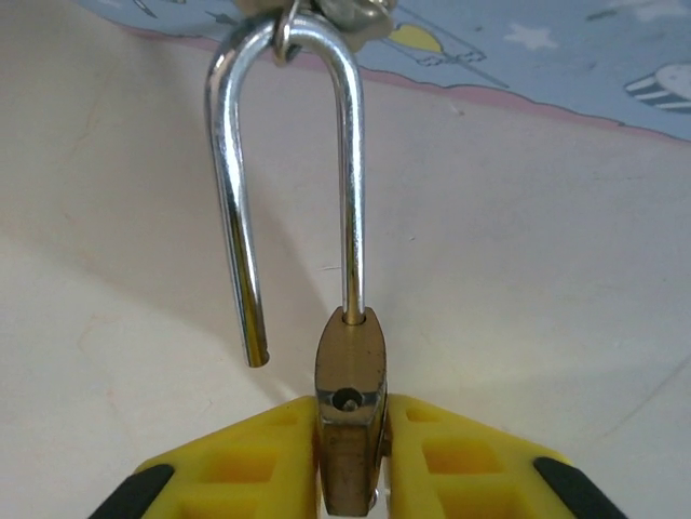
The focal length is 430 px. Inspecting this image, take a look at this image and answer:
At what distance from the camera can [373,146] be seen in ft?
0.314

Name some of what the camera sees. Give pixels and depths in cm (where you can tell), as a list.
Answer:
- tabletop [561, 269]: 8.5 cm
- shackle [352, 162]
- padlock [350, 362]: 8.2 cm
- small ring [284, 38]

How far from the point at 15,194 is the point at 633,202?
0.171m

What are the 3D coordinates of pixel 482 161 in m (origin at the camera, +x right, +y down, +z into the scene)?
(0.028, -0.020, 0.088)

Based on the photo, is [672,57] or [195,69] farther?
[195,69]

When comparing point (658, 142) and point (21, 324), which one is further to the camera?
point (21, 324)

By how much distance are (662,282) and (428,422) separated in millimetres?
52

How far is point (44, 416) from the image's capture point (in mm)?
140

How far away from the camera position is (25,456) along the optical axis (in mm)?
144

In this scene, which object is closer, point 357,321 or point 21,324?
point 357,321

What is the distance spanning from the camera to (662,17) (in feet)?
0.250

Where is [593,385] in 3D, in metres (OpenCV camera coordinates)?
(0.050, 0.026, 0.085)

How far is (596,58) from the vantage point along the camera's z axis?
0.080 m

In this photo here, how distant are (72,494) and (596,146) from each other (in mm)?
180

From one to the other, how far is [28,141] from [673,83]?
0.552 feet

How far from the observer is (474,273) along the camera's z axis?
0.091 metres

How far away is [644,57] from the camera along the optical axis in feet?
0.254

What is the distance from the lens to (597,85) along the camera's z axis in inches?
3.15
